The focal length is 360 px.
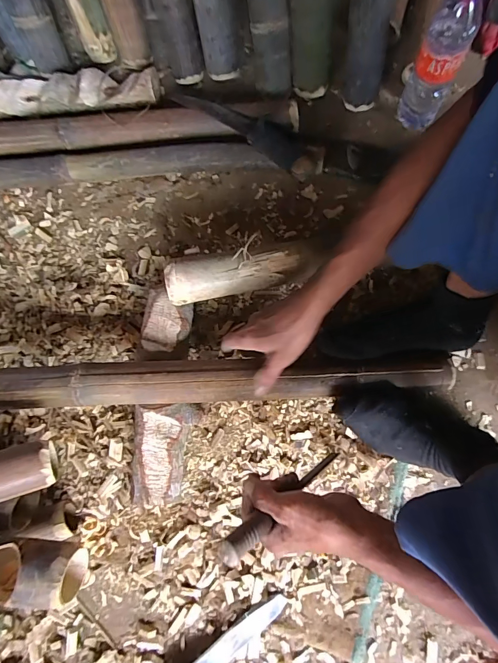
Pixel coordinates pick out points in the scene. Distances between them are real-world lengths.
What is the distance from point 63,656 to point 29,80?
0.949m

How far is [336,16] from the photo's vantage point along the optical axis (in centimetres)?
69.4

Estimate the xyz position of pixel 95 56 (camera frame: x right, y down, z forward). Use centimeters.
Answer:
(-29.3, -53.1, 73.0)

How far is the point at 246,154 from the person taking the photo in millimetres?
618

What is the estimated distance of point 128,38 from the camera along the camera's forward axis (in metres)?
0.686

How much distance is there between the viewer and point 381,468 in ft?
1.705

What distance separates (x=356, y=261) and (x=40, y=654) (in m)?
0.681

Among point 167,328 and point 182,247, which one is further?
point 182,247

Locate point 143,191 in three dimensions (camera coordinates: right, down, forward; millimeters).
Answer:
(-188, -253, 677)

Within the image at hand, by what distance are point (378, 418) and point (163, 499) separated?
30.9 centimetres

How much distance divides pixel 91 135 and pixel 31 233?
204 mm

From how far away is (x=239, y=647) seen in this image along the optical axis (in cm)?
49.8

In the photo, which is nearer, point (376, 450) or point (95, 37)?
point (376, 450)

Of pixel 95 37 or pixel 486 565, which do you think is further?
pixel 95 37

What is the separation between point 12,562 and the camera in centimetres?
47.7

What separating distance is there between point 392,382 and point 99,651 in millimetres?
557

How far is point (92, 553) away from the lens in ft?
1.777

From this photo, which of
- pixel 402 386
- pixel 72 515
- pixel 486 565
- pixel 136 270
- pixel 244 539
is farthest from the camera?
pixel 136 270

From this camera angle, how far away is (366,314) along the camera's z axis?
1.908 ft

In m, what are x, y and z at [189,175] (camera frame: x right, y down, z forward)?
(-0.106, -0.284, 0.673)

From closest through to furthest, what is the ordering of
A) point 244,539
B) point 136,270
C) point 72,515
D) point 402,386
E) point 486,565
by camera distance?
point 486,565 → point 244,539 → point 402,386 → point 72,515 → point 136,270

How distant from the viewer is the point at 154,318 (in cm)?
56.8

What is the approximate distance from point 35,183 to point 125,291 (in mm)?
268
